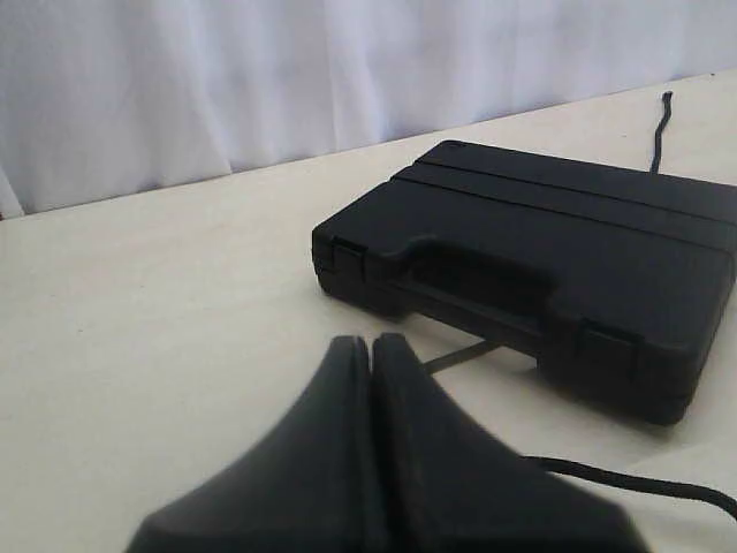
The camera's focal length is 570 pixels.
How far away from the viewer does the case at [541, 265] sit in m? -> 0.36
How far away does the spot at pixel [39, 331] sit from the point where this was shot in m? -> 0.44
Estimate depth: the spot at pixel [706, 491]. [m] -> 0.27
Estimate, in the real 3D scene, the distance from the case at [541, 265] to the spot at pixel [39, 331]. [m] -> 0.38
